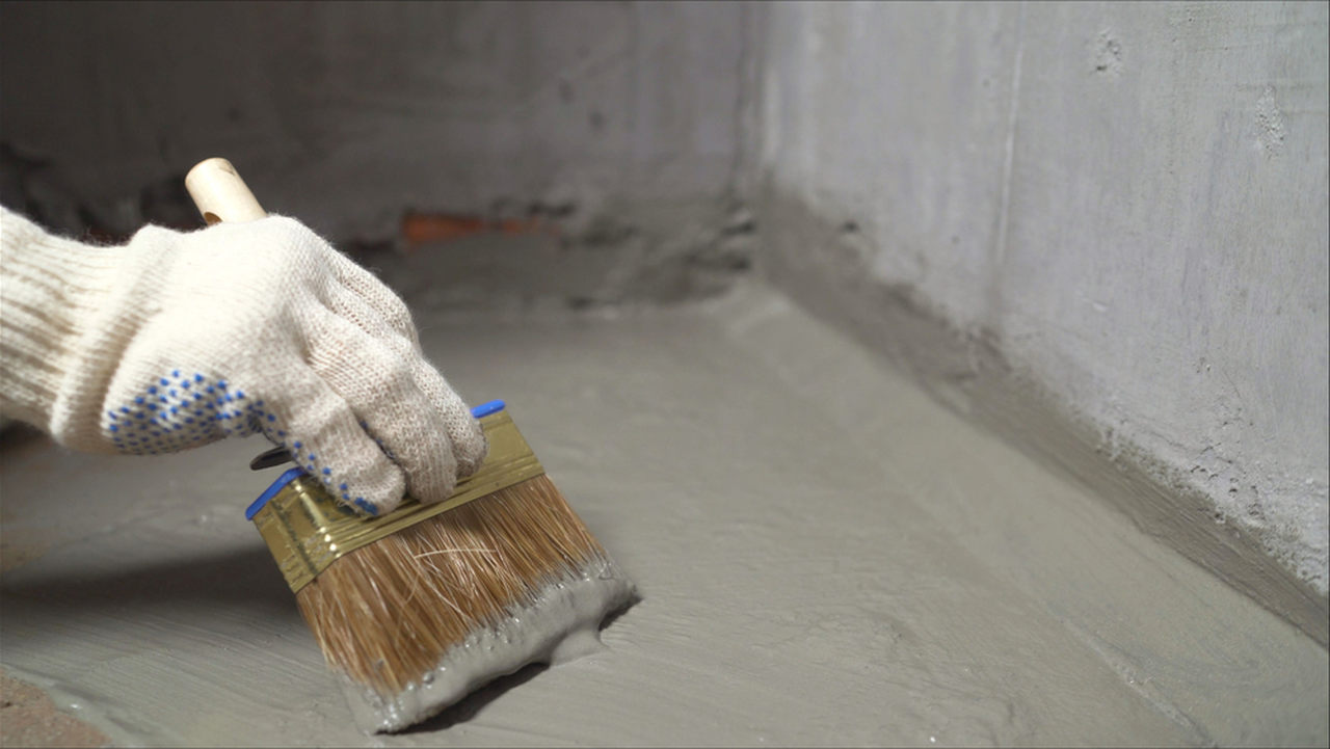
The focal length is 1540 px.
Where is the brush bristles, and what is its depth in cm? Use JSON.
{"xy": [442, 583], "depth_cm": 60.2}
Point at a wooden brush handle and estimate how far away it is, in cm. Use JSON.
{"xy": [221, 192], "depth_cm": 65.5}
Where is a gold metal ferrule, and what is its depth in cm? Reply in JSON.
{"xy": [345, 531], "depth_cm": 59.2}
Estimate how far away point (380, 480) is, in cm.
59.2
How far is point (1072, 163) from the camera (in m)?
0.720
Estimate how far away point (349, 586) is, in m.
0.585
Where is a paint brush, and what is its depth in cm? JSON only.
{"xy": [432, 562], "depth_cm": 60.6}
